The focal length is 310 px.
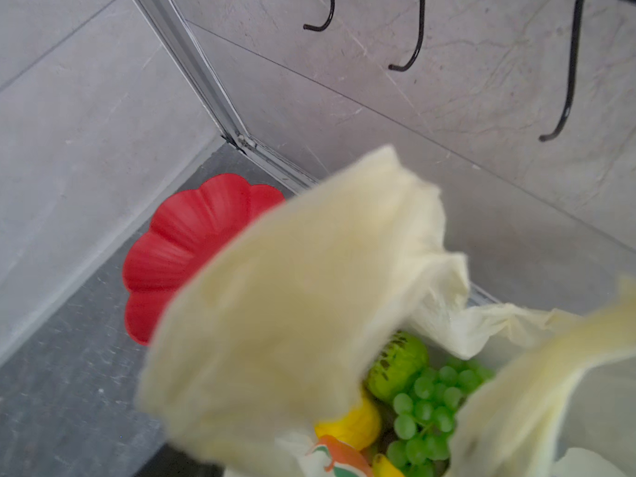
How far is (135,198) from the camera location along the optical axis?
1.864 ft

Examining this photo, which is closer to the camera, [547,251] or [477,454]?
[477,454]

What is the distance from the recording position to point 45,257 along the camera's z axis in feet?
1.683

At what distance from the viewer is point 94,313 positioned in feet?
1.681

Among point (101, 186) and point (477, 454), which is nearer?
point (477, 454)

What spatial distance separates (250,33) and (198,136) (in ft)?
0.920

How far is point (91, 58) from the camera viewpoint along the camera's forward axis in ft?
1.396

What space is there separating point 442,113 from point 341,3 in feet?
0.362

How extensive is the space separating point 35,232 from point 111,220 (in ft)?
0.312

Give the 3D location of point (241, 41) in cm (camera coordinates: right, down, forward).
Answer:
(-9.1, -22.6, 38.4)

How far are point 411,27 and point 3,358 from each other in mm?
693

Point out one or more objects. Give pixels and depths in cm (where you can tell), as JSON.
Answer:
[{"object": "green knobbly ball", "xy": [394, 362], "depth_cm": 31.3}, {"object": "black wire hook rack", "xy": [575, 50]}, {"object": "red flower-shaped plate", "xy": [188, 246], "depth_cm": 50.7}, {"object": "yellow lemon", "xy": [352, 422]}]

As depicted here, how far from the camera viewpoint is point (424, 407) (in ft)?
0.910

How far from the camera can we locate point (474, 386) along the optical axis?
11.08 inches

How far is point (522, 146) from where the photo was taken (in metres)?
0.208

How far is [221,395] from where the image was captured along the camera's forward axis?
0.095 meters

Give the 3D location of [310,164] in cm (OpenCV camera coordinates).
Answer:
(-1.1, -11.6, 51.9)

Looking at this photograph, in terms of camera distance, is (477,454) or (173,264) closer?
(477,454)
